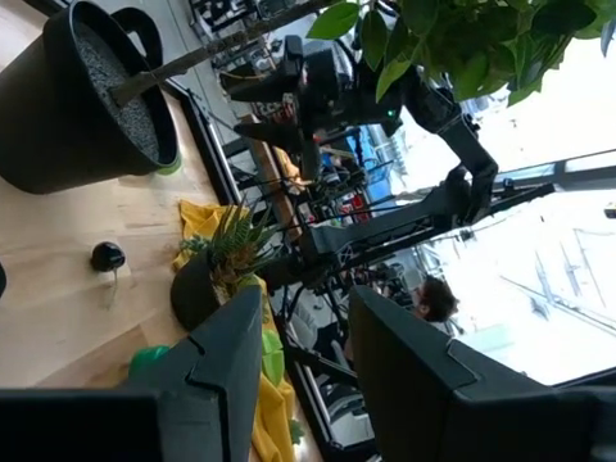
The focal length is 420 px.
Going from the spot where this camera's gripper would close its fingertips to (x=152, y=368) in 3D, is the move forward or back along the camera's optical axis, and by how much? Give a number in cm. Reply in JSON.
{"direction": "back", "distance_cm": 4.9}

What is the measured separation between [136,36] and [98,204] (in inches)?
14.77

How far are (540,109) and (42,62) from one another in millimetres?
3498

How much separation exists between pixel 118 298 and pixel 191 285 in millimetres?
87

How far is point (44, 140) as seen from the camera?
0.798 feet

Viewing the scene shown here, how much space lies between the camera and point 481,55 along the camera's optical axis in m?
0.26

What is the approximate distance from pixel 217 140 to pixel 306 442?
592 mm

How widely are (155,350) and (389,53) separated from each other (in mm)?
264

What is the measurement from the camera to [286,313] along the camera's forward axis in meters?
0.78

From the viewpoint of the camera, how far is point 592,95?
8.731ft

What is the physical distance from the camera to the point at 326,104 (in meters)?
0.52

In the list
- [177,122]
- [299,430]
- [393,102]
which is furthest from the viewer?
[177,122]

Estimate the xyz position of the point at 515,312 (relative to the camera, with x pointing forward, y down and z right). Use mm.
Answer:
(4043, 766, 1934)

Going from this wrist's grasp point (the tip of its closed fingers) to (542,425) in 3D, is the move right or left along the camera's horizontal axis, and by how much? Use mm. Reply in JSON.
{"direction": "right", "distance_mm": 23}

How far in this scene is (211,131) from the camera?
0.82 m

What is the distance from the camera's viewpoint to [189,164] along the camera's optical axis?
2.184 ft

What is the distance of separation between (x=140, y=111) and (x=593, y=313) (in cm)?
428.9

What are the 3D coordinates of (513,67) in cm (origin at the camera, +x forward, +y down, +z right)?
(26.2, -9.9, 12.4)

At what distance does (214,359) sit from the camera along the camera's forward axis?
6.5 cm

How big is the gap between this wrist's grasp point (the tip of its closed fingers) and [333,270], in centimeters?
61.8

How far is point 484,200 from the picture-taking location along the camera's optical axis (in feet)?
2.04

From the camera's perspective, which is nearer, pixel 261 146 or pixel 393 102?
pixel 393 102

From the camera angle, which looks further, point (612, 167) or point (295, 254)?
point (612, 167)

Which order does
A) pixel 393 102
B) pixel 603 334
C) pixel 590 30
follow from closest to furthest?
pixel 590 30 → pixel 393 102 → pixel 603 334

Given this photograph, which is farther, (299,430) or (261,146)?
(261,146)

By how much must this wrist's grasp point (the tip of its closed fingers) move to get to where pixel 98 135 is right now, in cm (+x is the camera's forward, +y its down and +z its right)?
(12.8, -7.7, -12.6)

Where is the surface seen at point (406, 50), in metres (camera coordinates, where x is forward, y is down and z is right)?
(0.250, -0.106, 0.057)
